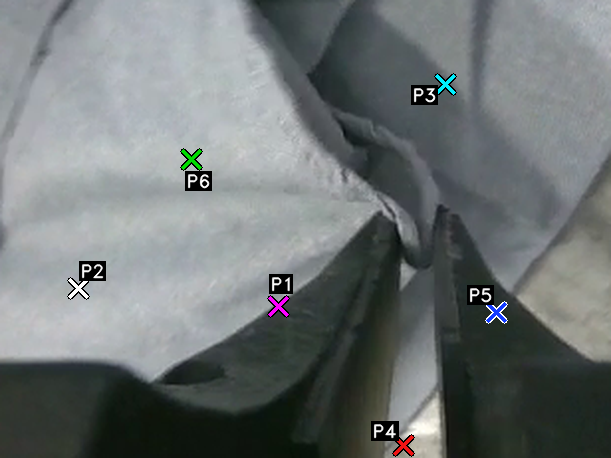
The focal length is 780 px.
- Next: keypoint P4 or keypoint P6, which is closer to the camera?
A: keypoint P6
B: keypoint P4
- A
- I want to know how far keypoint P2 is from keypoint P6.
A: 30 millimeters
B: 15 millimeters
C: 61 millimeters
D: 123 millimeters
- C
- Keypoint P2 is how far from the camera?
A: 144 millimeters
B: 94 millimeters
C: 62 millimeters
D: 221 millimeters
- D
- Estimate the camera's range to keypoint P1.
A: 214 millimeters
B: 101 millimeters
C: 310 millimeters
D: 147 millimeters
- B
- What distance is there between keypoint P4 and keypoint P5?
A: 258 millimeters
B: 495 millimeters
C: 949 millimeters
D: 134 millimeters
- D
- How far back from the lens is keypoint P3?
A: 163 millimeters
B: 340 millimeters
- A
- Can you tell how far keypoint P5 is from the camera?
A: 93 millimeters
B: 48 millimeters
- A
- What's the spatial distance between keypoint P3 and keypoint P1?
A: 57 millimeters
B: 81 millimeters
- B
